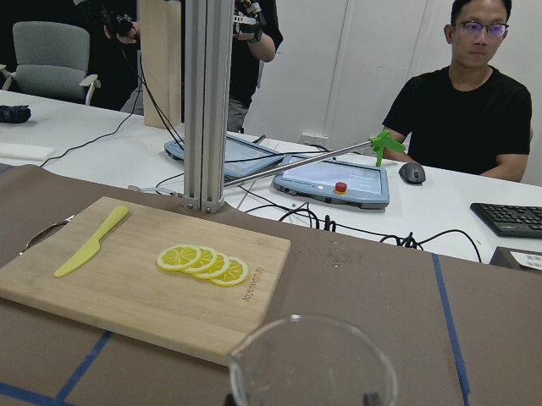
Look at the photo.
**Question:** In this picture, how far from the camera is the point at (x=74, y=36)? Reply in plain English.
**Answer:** The depth of the point at (x=74, y=36) is 233.3 cm.

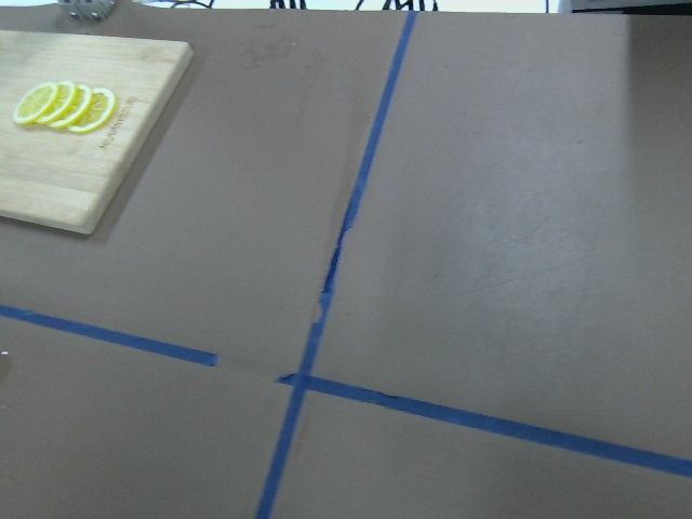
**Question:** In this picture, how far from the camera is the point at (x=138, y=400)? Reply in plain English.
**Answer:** The depth of the point at (x=138, y=400) is 38.5 cm.

